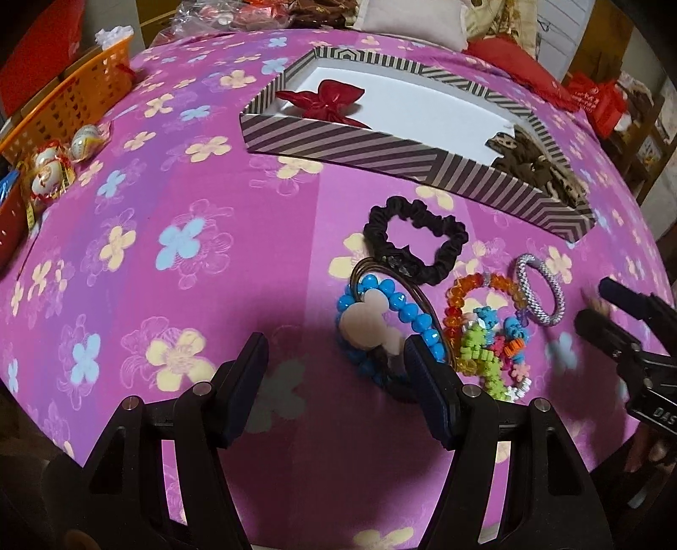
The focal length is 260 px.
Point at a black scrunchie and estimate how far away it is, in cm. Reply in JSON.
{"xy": [400, 260], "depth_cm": 13.7}
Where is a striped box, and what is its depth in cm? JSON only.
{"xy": [273, 134], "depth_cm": 16.8}
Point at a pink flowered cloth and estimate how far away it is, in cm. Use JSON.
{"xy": [184, 243], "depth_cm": 14.9}
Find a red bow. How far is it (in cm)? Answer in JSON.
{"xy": [323, 105], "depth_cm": 18.7}
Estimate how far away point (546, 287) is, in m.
0.15
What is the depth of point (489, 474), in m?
0.04
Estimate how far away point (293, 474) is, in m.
0.10
